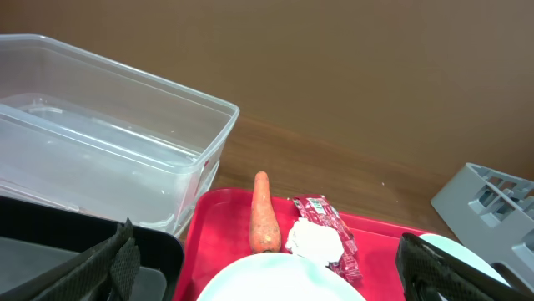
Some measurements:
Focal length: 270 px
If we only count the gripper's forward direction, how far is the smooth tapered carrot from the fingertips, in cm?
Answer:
18
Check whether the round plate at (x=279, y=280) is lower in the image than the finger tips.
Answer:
yes
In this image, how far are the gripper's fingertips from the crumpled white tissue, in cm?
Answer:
21
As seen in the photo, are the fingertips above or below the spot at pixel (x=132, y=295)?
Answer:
above
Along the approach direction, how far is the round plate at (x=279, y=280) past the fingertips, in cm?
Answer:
12
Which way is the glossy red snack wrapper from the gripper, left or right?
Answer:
right
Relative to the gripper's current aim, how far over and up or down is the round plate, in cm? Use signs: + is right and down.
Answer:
(1, 16)
